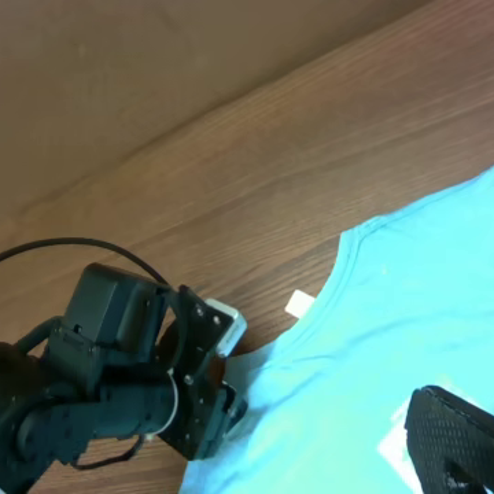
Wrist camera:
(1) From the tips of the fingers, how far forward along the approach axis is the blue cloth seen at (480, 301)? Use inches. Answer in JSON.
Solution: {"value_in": 10.8}
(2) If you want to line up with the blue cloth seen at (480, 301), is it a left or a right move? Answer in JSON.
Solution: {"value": "right"}
